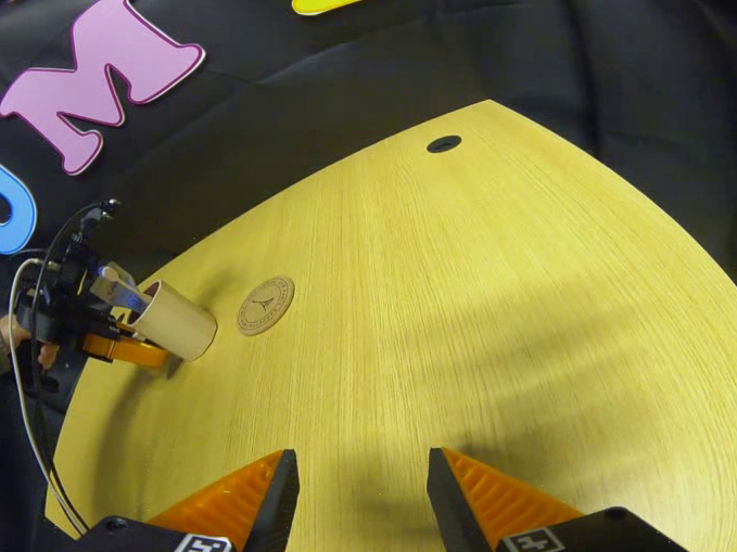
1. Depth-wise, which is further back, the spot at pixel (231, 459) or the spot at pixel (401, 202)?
The spot at pixel (401, 202)
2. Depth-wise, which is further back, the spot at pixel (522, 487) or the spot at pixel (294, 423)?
The spot at pixel (294, 423)
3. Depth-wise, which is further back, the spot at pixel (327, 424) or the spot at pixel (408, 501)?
The spot at pixel (327, 424)
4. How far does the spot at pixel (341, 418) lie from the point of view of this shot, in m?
0.242 m
